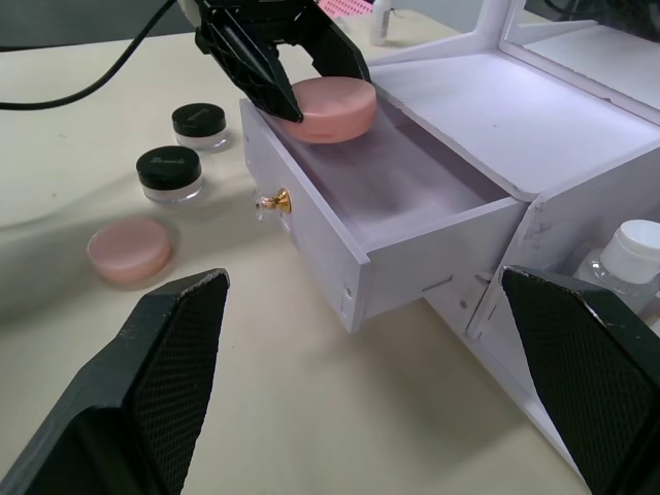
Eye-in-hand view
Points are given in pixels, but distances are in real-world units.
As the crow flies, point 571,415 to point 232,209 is 31.5 centimeters.
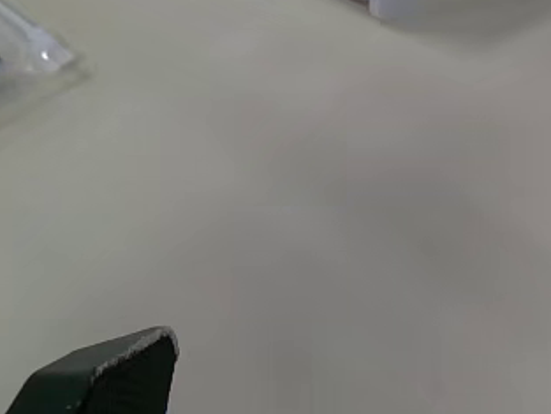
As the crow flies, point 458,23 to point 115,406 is 26.2 centimeters.
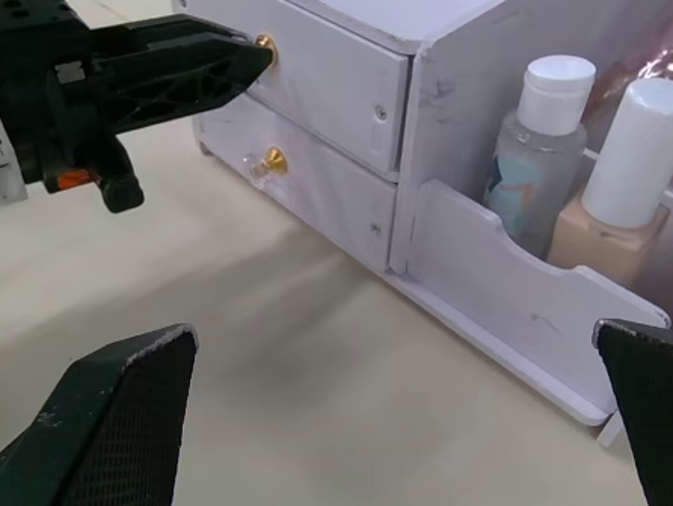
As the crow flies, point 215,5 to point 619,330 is 25.0 centimeters.
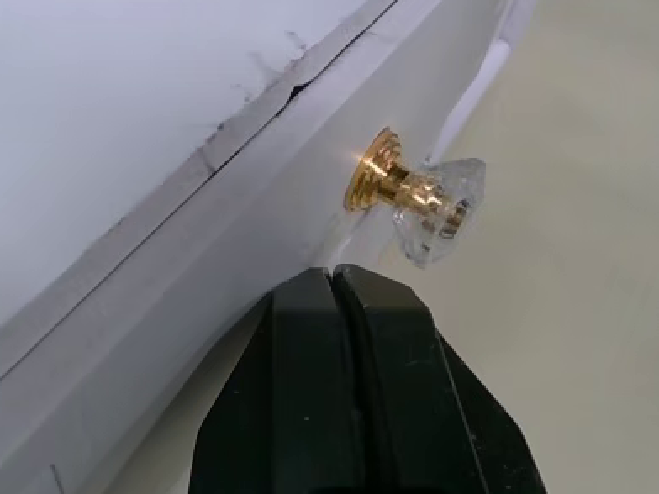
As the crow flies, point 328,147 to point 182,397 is 3.5 centimeters.
